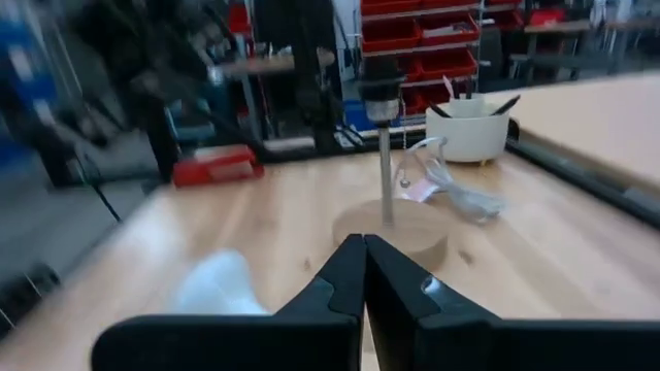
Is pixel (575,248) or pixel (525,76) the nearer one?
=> pixel (575,248)
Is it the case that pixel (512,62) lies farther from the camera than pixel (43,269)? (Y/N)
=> Y
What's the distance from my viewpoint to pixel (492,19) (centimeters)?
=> 330.6 cm
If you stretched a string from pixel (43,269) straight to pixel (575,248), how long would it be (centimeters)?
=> 60.8 cm
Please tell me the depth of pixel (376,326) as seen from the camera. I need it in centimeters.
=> 8.5 cm
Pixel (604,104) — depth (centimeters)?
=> 81.2 cm
